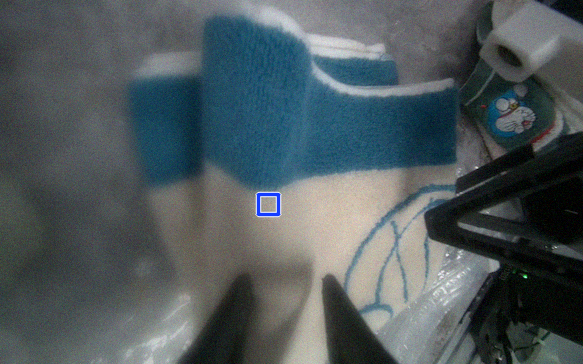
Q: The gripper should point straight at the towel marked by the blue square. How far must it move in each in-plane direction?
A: For the TCP to aim directly at the towel marked by the blue square, the required in-plane correction is 0.9 cm left and 3.8 cm up.
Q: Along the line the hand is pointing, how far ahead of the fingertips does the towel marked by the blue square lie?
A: The axial distance from the jaws to the towel marked by the blue square is 1.0 cm.
